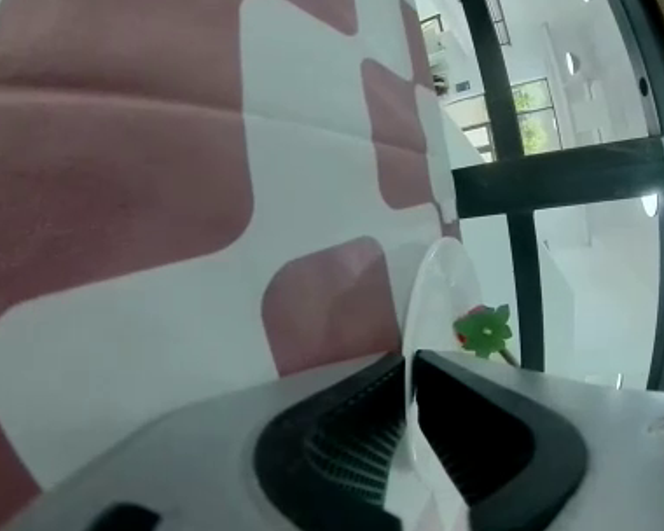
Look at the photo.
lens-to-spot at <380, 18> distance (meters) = 0.121
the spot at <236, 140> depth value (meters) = 0.071
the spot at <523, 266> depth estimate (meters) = 0.260
